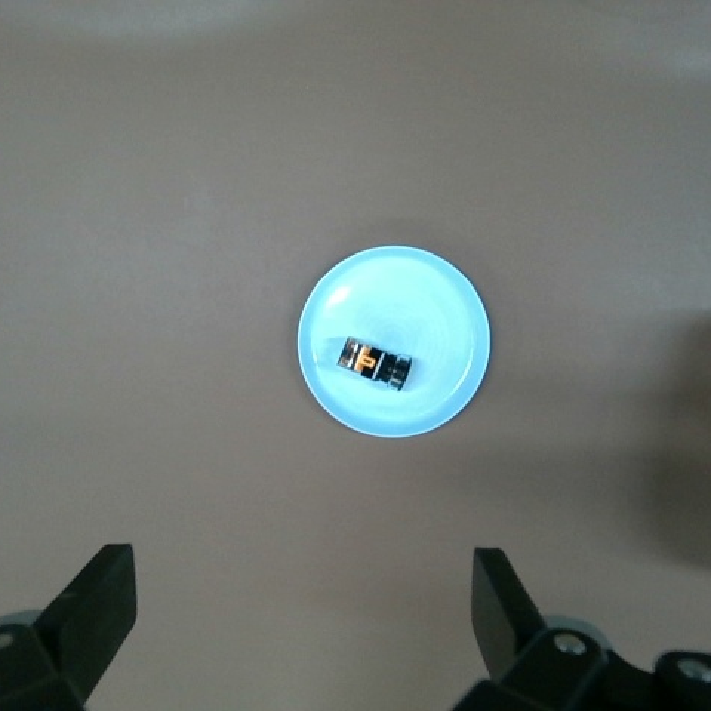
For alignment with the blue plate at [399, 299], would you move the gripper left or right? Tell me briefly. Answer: Right, judging by the image.
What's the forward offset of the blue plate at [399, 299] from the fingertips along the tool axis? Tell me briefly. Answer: Still 41.6cm.
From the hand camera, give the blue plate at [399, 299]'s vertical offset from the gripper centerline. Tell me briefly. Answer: Move 8.8cm up.
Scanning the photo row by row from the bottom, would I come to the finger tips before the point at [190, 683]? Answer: No.
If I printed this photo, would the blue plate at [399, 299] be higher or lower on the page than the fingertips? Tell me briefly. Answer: In the photo, the blue plate at [399, 299] appears higher than the fingertips.
